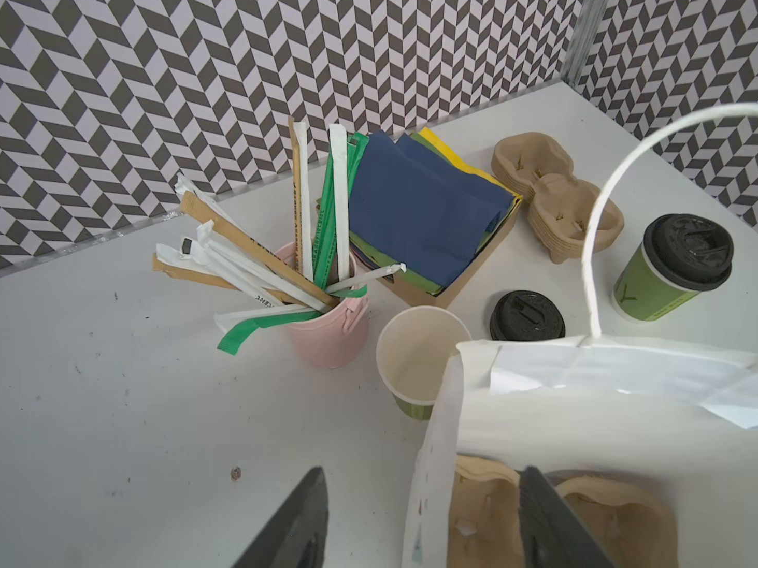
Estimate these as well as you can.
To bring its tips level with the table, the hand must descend 293 mm.
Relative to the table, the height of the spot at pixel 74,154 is 108 mm.
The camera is 400 mm above the table.
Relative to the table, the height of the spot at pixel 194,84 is 149 mm.
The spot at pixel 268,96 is 112 mm above the table.
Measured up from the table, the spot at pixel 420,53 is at 112 mm.
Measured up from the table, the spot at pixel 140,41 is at 202 mm.
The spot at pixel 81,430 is 0 mm above the table.
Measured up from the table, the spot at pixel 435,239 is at 62 mm.
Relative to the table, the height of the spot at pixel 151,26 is 213 mm.
